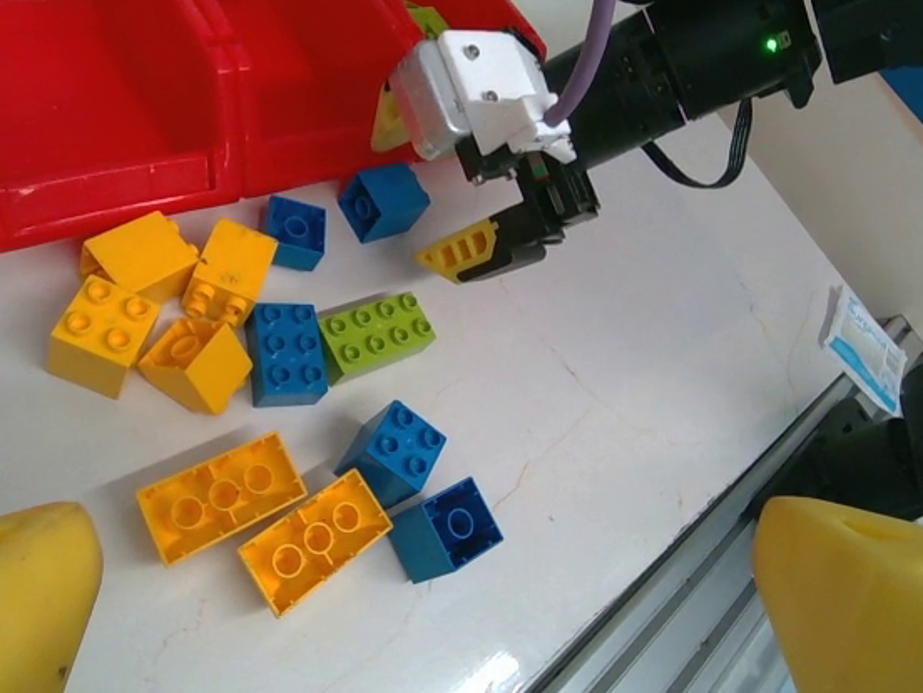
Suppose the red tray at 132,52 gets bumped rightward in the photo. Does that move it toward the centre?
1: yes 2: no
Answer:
1
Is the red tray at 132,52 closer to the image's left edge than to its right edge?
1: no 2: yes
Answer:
2
